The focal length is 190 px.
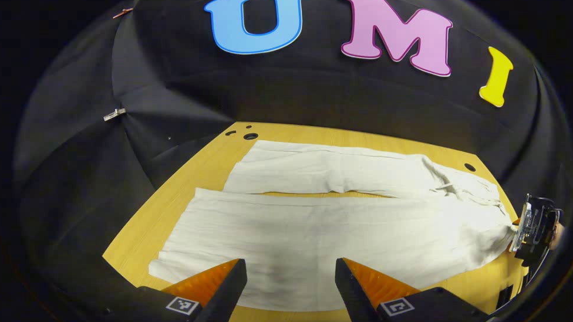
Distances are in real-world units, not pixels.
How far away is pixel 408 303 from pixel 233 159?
55.8cm

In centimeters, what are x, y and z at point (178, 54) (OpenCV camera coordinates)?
(-41.2, -47.6, 51.8)

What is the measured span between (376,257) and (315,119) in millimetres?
561

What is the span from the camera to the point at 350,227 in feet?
1.03

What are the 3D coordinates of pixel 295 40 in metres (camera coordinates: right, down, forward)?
(0.022, -0.396, 0.434)

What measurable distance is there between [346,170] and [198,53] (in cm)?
66.7

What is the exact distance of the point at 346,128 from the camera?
2.186ft

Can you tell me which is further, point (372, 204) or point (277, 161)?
point (277, 161)

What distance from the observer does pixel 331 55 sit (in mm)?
450

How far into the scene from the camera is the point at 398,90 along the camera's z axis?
1.533 ft

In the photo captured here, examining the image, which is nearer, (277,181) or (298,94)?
(277,181)

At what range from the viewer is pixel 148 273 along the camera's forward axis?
21.9 centimetres

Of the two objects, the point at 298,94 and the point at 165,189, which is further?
the point at 298,94

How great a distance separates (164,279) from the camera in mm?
212

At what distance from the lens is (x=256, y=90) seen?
626 millimetres

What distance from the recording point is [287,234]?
0.31m

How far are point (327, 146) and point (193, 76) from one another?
1.940ft

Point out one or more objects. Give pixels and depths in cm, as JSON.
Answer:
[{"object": "cuffs", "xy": [181, 256], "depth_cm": 25.9}, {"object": "pale trousers", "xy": [329, 228], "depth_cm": 31.9}]
